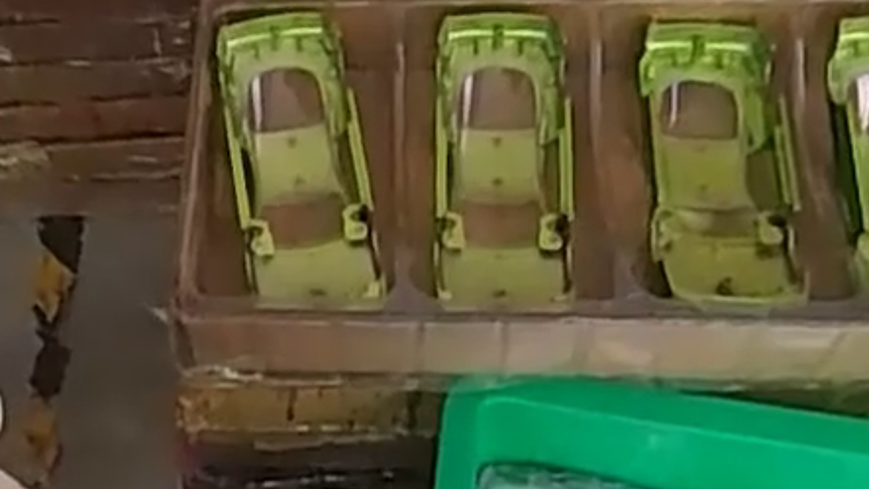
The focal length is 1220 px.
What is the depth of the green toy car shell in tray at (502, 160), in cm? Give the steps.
Edges: (504, 11), (502, 307)
Actual size ≈ 12.1 cm
Size in the image = sqrt((504 - 502)^2 + (307 - 11)^2) = 296 px
Distance from the camera = focal length * actual size / size in the image = 1220 * 12.1 / 296 = 49.9 cm
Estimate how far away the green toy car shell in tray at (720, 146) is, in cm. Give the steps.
Edges: (709, 21), (729, 303)
Actual size ≈ 11.2 cm
Size in the image = sqrt((729 - 709)^2 + (303 - 21)^2) = 283 px
Distance from the camera = focal length * actual size / size in the image = 1220 * 11.2 / 283 = 48.3 cm
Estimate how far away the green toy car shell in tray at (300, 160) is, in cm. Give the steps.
Edges: (276, 13), (319, 304)
Actual size ≈ 12.2 cm
Size in the image = sqrt((319 - 276)^2 + (304 - 13)^2) = 294 px
Distance from the camera = focal length * actual size / size in the image = 1220 * 12.2 / 294 = 50.6 cm
